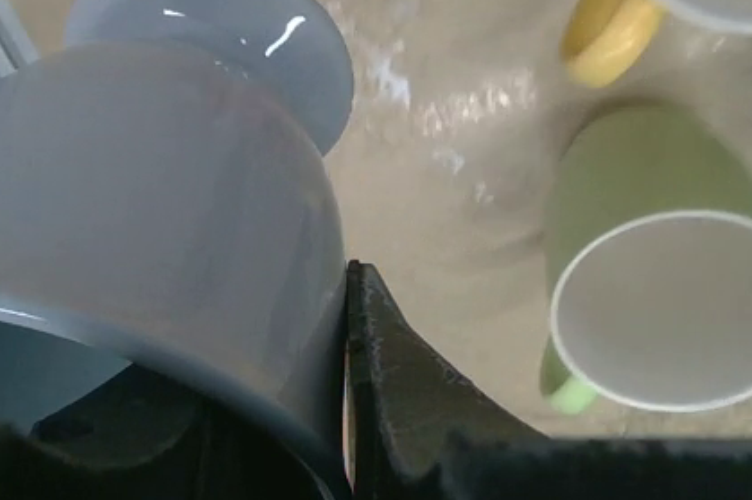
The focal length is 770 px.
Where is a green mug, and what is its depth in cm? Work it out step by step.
Position in the image: (682, 280)
Endpoints: (682, 110), (682, 411)
Apparent size = 411 - 110 = 301 px
True size: about 11.3 cm
Depth = focal length * true size / apparent size = 770 * 11.3 / 301 = 28.9 cm
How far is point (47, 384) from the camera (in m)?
0.140
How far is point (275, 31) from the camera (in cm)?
14.7
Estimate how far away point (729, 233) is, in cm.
27.6
